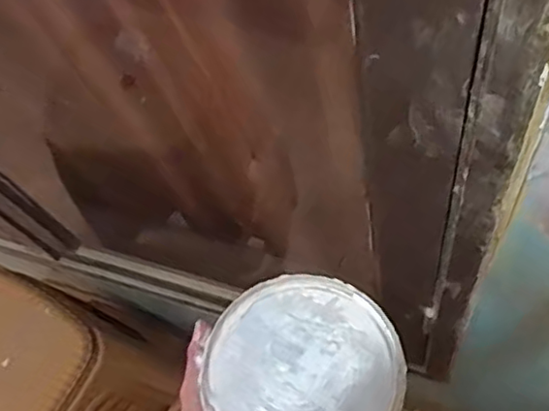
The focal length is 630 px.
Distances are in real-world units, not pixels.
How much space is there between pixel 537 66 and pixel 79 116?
977 millimetres

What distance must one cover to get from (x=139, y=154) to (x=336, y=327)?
2.784 feet

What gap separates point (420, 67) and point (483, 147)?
0.077m

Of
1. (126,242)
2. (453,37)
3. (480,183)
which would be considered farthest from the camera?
(126,242)

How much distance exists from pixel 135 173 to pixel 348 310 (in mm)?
859

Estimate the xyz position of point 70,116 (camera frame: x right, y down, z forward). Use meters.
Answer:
(-0.348, -0.151, 1.168)

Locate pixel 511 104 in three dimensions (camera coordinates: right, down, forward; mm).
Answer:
(140, -60, 363)

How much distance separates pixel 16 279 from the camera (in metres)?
0.974

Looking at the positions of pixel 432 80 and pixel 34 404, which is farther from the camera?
pixel 34 404

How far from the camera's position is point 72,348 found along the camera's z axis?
2.973 feet

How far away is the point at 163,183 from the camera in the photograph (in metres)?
1.318

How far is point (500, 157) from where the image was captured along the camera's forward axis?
41.7cm

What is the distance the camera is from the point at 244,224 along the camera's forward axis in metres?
1.404

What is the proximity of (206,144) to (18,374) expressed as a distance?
1.877ft

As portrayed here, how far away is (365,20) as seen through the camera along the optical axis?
0.369 metres

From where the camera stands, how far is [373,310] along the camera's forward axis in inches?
19.54

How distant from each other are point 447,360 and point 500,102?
646 mm

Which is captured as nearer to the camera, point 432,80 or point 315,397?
point 432,80

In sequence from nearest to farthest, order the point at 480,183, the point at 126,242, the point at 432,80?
the point at 432,80
the point at 480,183
the point at 126,242

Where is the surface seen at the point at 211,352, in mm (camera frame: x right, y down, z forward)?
(-46, 112, 485)

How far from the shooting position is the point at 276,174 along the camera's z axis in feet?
4.614

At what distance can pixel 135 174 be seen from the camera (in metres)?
1.285

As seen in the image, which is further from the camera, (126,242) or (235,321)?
(126,242)
